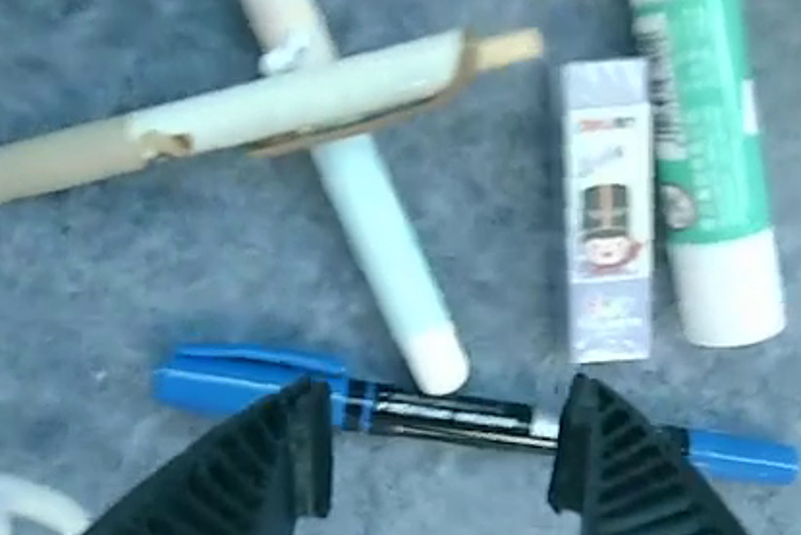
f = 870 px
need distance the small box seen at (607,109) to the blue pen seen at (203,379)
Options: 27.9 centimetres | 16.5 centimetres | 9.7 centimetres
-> 9.7 centimetres
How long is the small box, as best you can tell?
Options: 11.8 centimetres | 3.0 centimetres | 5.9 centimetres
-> 5.9 centimetres
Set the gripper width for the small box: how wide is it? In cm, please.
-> 1.7 centimetres
